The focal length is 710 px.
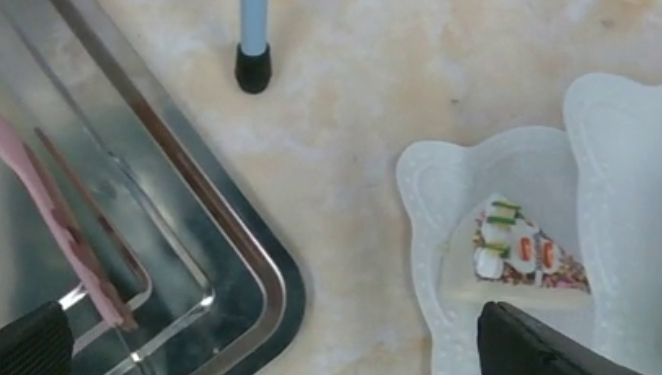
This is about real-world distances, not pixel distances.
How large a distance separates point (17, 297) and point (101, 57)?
0.135 metres

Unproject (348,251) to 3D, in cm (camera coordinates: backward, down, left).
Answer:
(-36.5, 3.4, -0.8)

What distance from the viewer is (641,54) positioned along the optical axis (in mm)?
410

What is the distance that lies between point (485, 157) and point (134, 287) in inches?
7.44

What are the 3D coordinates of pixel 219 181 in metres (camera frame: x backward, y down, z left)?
(-0.361, -0.003, 0.058)

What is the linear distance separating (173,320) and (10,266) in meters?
0.088

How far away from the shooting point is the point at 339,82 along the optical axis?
38.9cm

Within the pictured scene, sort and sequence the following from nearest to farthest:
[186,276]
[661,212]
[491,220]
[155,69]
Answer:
[661,212], [491,220], [186,276], [155,69]

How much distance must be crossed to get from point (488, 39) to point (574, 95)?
6.72 inches

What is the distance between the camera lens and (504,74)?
1.309 ft

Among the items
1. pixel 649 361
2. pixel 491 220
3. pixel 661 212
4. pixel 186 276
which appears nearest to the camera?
pixel 649 361

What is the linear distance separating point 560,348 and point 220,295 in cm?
25.3

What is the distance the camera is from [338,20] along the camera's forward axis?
398 millimetres

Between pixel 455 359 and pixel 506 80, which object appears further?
pixel 506 80

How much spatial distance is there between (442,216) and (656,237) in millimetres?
124

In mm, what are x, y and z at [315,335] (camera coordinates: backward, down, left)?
(-353, 75, 9)

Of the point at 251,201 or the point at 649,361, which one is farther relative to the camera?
the point at 251,201

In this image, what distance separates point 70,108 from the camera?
37.0cm

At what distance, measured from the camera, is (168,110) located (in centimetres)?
36.8

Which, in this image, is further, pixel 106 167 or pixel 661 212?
pixel 106 167

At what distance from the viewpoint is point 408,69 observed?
394 millimetres

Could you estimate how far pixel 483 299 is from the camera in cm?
34.2

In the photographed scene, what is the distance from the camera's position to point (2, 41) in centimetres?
37.5
